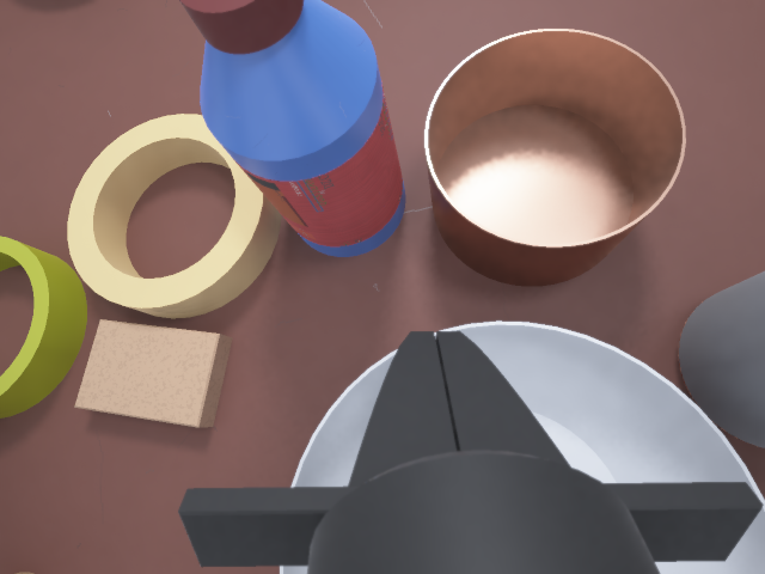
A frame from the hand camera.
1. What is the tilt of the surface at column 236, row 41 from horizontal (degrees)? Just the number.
90
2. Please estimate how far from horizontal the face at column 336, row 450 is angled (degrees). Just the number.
56
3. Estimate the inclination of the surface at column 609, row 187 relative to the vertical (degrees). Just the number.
90
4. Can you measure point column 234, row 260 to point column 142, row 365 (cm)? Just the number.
6.7
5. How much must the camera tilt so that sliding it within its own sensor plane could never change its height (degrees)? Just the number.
18
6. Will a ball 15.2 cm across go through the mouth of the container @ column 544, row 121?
Nope.
